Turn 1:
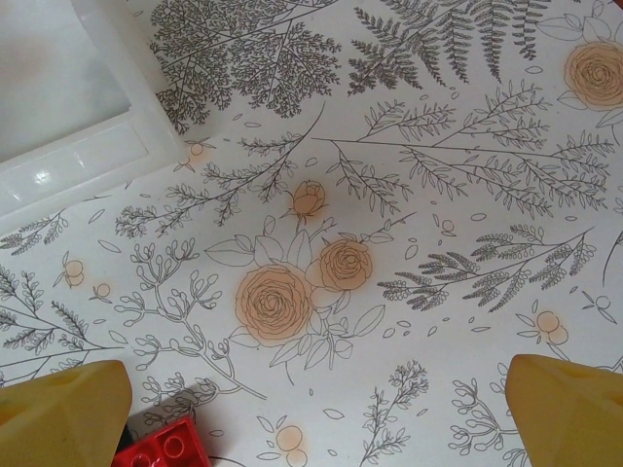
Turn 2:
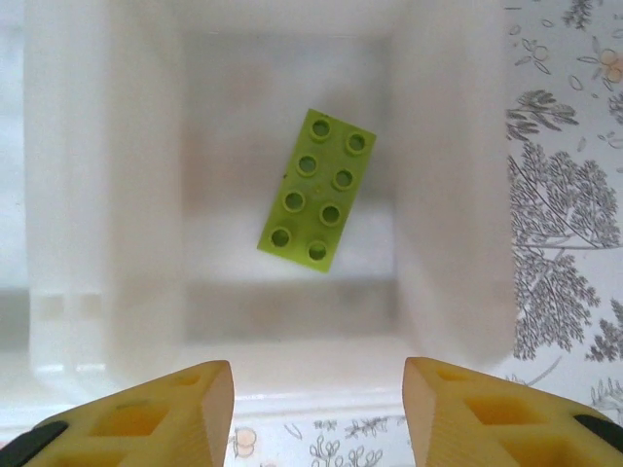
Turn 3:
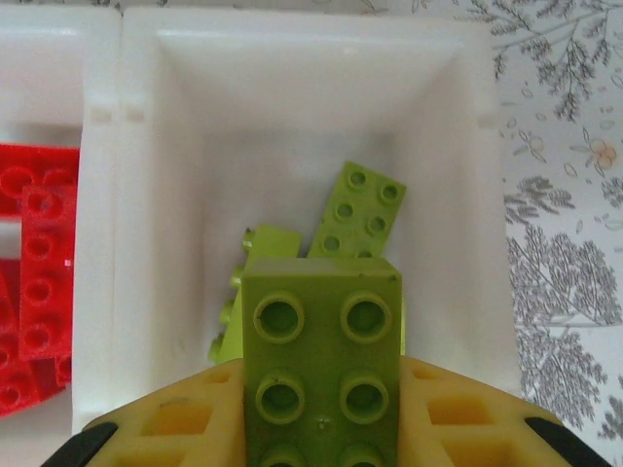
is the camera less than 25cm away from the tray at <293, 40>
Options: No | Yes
Yes
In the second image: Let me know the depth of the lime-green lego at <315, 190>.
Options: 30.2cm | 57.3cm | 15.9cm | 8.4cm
15.9cm
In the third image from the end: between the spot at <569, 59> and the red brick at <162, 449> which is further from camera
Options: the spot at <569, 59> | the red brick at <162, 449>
the spot at <569, 59>
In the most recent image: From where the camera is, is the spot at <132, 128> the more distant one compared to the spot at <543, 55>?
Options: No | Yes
No
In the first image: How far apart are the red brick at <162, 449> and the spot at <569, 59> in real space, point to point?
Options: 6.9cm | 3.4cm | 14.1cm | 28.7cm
28.7cm
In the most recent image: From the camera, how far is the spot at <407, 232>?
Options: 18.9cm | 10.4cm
18.9cm
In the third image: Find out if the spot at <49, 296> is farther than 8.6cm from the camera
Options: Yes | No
Yes
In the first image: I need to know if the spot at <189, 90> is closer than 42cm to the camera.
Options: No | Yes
Yes
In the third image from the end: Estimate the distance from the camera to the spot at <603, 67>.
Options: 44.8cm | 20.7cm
20.7cm
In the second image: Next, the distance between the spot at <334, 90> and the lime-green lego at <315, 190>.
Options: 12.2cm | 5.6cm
5.6cm
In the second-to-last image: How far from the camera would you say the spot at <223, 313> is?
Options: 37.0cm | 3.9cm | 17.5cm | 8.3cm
17.5cm
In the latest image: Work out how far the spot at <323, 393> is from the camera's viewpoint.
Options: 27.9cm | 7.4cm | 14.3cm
7.4cm
